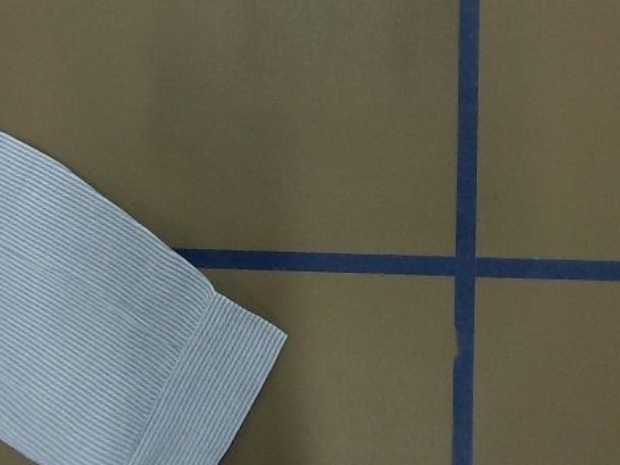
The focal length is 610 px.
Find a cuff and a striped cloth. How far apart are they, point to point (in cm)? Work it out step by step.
Cuff: at (213, 384), depth ~ 31.3 cm
Striped cloth: at (8, 304), depth ~ 32.4 cm
Difference in the image plane ~ 11.6 cm
Depth difference = 32.4 - 31.3 = 1.1 cm
Distance = sqrt(difference in the image plane**2 + depth difference**2) = sqrt(11.6**2 + 1.1**2) = 11.7 cm
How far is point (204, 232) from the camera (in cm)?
31.9
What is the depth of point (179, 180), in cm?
32.1
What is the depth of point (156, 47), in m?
0.323
